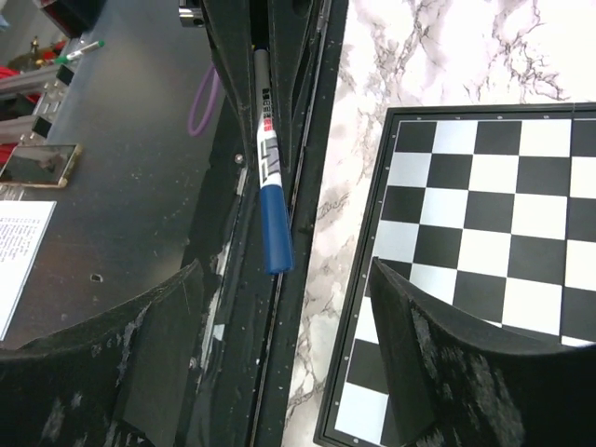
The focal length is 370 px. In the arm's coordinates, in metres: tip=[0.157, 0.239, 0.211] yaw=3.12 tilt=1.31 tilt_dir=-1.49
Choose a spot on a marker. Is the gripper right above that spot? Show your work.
Marker: at (277, 247)
Going straight down, the gripper lands at: (285, 273)
Gap right in the picture: about -0.001 m
Gap up in the picture: about 0.010 m
Picture right, in the arm's axes = (cos(yaw), sin(yaw)) = (cos(3.12), sin(3.12)) = (-1.000, 0.022)
Picture up, in the arm's axes = (-sin(yaw), cos(yaw)) = (-0.022, -1.000)
Move = gap right * picture right + gap up * picture up = -0.001 * (-1.000, 0.022) + 0.010 * (-0.022, -1.000) = (0.001, -0.010) m
Target = tip + move = (0.157, 0.239) + (0.001, -0.010) = (0.158, 0.229) m
Length of the move = sqrt(0.001^2 + (-0.010)^2) = 0.010 m
Lined up (within 0.02 m)? 0.010 < 0.02, so yes
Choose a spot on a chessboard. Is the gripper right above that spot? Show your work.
Chessboard: at (480, 211)
Going straight down, the gripper lands at: (285, 273)
Gap right in the picture: about 0.102 m
Gap up in the picture: about 0.088 m
Picture right, in the arm's axes = (cos(yaw), sin(yaw)) = (cos(3.12), sin(3.12)) = (-1.000, 0.022)
Picture up, in the arm's axes = (-sin(yaw), cos(yaw)) = (-0.022, -1.000)
Move = gap right * picture right + gap up * picture up = 0.102 * (-1.000, 0.022) + 0.088 * (-0.022, -1.000) = (-0.104, -0.086) m
Target = tip + move = (0.157, 0.239) + (-0.104, -0.086) = (0.053, 0.153) m
Length of the move = sqrt((-0.104)^2 + (-0.086)^2) = 0.135 m
Lined up (within 0.02 m)? 0.135 >= 0.02, so no
